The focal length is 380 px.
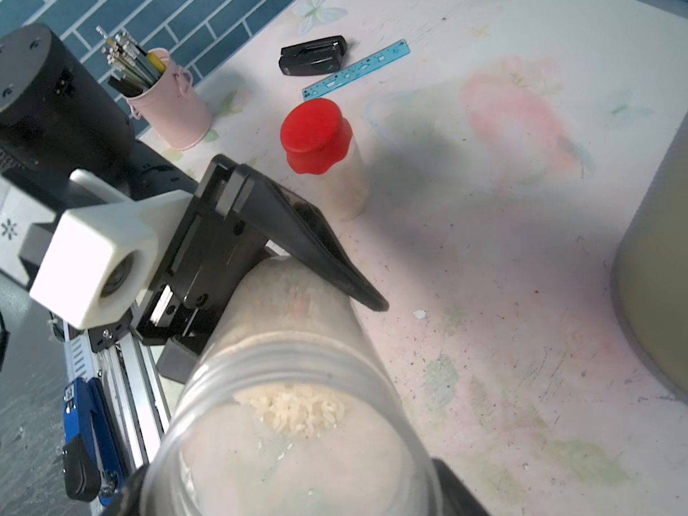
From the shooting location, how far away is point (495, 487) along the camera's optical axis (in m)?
0.34

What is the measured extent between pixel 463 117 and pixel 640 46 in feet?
0.61

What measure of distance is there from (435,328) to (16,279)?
359 mm

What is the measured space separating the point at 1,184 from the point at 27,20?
628 millimetres

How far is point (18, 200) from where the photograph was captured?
0.371 feet

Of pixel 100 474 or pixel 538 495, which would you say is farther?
pixel 100 474

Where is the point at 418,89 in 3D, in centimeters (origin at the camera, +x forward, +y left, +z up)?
(53.7, -9.5, 21.0)

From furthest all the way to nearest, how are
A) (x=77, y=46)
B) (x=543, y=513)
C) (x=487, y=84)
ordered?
(x=77, y=46)
(x=487, y=84)
(x=543, y=513)

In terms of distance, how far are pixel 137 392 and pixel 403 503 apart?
48.5 cm

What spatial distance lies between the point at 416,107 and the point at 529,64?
0.438 ft

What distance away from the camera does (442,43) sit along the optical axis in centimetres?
55.8

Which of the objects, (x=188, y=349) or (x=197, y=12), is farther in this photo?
(x=197, y=12)

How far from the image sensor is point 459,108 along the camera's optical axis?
1.661 feet

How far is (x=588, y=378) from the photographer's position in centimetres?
36.3

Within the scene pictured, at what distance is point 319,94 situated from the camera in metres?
0.58

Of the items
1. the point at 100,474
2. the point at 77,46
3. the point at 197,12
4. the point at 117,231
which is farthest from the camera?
the point at 197,12

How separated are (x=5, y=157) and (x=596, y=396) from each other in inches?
17.75

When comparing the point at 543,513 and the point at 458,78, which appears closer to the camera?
the point at 543,513

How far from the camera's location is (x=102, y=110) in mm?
195

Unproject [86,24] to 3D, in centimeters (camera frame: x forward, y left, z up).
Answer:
(56.2, 42.0, 35.5)

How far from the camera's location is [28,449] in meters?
0.46

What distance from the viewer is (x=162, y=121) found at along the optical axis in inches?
22.11

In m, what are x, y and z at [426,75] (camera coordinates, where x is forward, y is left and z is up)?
(0.542, -0.105, 0.229)
